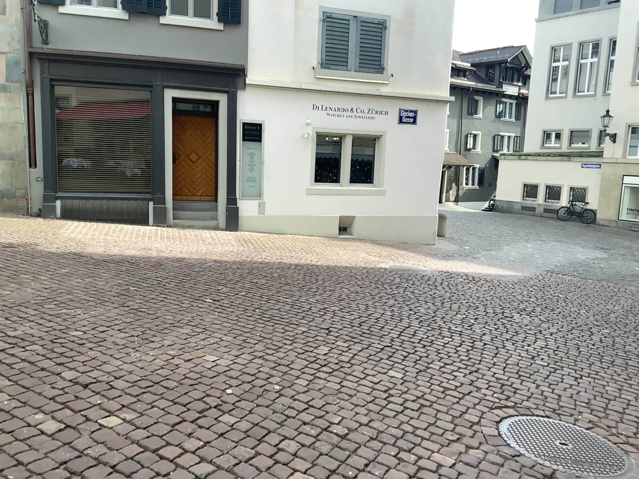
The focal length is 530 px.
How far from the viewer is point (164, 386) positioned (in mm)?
3180

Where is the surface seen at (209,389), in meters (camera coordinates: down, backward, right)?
(0.91, -3.23, -0.63)

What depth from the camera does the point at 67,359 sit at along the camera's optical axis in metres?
3.40

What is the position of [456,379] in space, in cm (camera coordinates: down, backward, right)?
(104, -398, 107)

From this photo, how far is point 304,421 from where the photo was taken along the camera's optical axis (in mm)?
2982

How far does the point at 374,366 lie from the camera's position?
403 cm

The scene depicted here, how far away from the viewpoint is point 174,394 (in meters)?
3.10

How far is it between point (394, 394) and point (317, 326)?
1488mm

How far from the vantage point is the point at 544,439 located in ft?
10.5

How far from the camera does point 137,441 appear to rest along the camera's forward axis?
8.36 feet

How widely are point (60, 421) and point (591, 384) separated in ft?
12.5

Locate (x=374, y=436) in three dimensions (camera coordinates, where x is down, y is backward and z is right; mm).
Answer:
(1080, -2918, 330)

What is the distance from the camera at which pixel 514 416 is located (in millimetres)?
3453

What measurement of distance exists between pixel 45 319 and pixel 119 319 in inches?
21.7

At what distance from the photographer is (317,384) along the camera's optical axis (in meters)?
3.55
